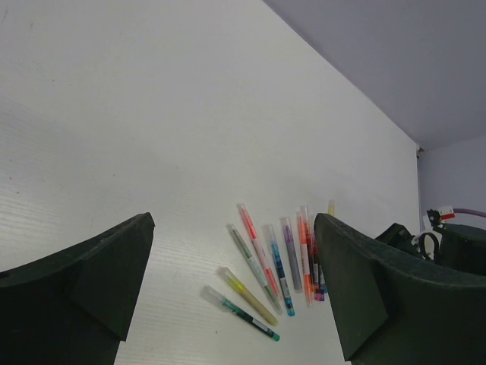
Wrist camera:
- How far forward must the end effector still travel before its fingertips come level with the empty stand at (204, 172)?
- There isn't an empty stand in this view.
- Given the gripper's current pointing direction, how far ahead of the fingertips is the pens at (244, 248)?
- Approximately 0.110 meters.
